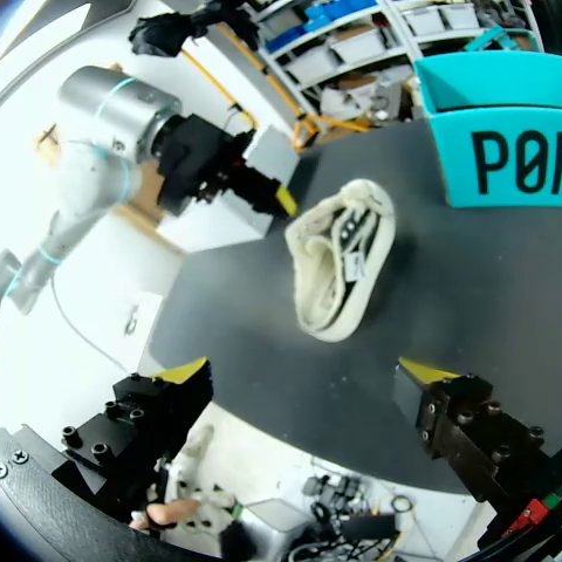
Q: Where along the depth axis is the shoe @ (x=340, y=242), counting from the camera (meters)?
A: 0.291m
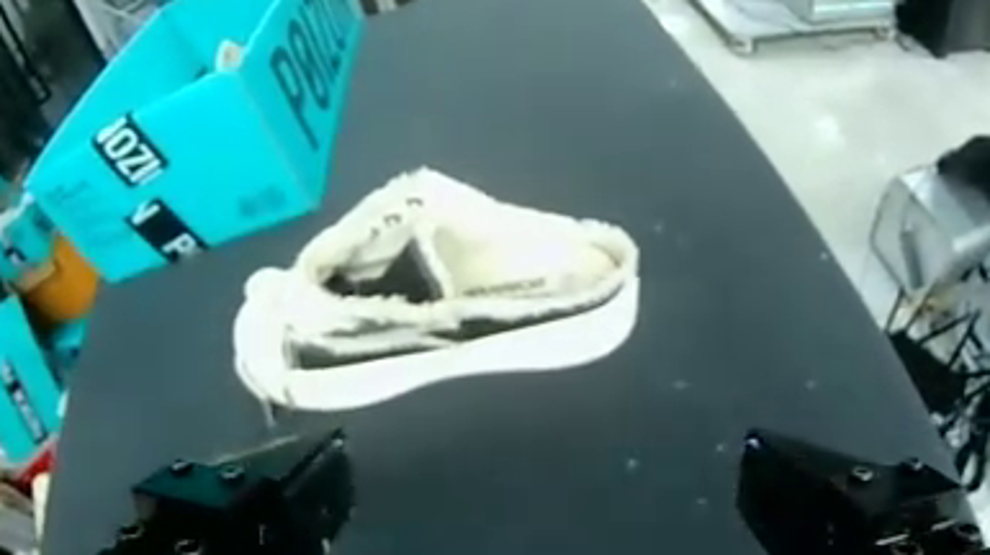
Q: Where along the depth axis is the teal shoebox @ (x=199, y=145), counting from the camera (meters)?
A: 0.369m
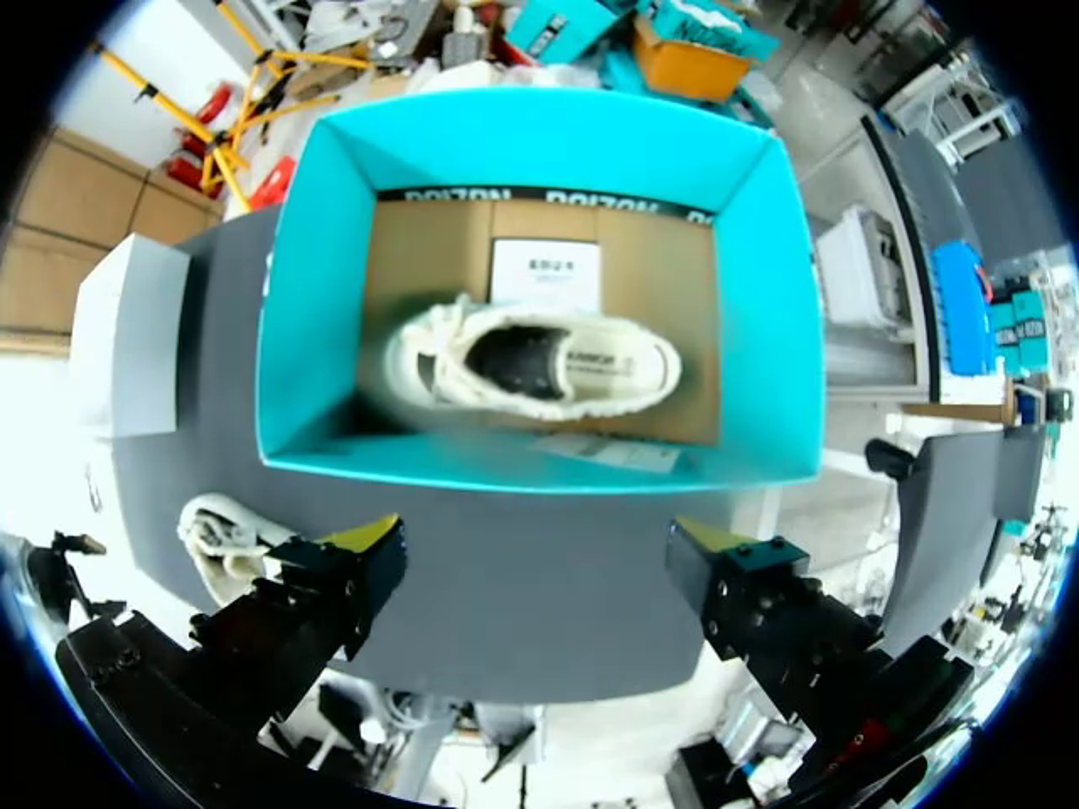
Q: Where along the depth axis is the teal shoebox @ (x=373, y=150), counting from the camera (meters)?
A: 0.249m
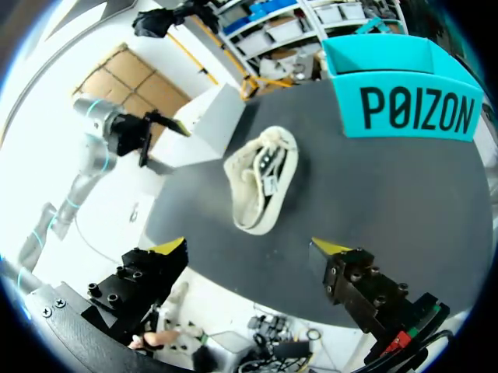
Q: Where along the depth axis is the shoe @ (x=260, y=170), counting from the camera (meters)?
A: 0.301m
